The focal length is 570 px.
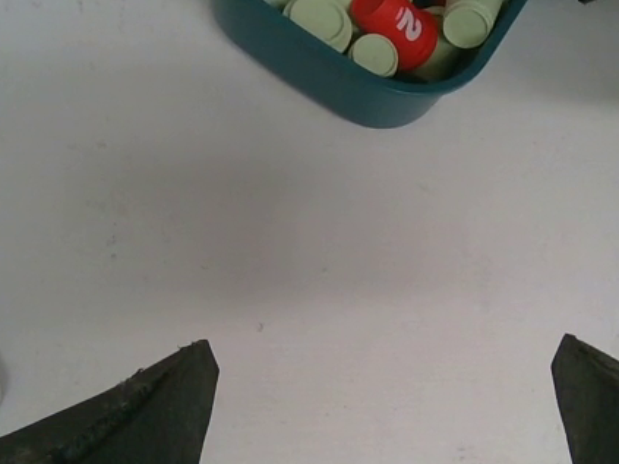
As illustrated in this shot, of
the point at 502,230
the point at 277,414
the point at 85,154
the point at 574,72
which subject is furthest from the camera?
the point at 574,72

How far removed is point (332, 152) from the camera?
1.061 ft

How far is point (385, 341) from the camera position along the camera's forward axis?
298 millimetres

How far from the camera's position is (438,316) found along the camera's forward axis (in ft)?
1.01

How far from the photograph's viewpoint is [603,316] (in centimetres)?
32.4

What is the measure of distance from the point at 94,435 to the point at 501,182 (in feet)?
0.97

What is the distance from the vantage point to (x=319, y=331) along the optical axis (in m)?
0.29

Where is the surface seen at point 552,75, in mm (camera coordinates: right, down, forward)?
(157, -101, 366)

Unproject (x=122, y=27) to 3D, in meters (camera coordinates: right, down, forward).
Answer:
(-0.101, -0.110, 0.323)

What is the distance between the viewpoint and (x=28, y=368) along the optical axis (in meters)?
0.27

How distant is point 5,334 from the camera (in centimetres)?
27.0

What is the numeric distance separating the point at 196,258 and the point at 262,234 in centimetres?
3.6

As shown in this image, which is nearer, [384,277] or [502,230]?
[384,277]

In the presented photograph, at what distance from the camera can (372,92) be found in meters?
0.28

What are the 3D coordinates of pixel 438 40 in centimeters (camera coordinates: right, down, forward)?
(7.0, -10.3, 31.2)

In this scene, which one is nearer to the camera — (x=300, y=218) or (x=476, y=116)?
(x=300, y=218)

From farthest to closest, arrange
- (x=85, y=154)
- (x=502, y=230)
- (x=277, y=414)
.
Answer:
(x=502, y=230) > (x=85, y=154) > (x=277, y=414)

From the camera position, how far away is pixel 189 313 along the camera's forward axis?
286 mm

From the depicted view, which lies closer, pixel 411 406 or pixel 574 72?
pixel 411 406

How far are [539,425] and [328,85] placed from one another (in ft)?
0.70

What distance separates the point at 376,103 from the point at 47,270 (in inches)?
7.07

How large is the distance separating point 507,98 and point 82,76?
24.5cm

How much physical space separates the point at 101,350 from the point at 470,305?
192 mm
